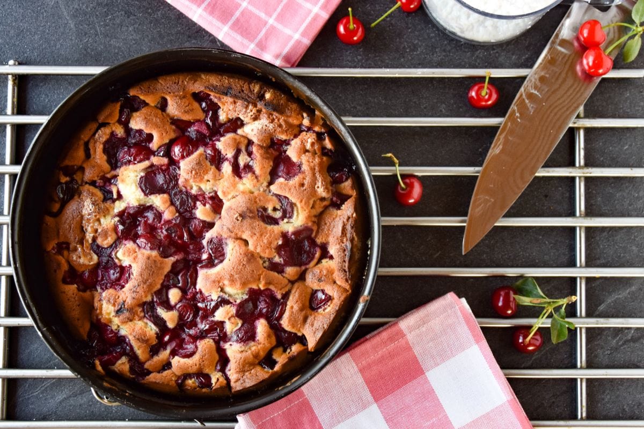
- the cherry leaf sprig seen at (548, 307) camera depth: 58.4 cm
- the black round baking pan camera distance: 52.7 cm
- the golden brown crust camera depth: 52.1 cm
- the spot at pixel (162, 117) z distance from camera: 52.6 cm
- est. distance the black round baking pan seen at (35, 210) to the cherry leaf sprig seen at (548, 307): 39.0 cm
- camera range to the spot at pixel (400, 75): 59.5 cm
- lens-to-spot at pixel (407, 179) distance: 59.1 cm
- camera-to-spot at pixel (452, 217) distance: 59.8 cm
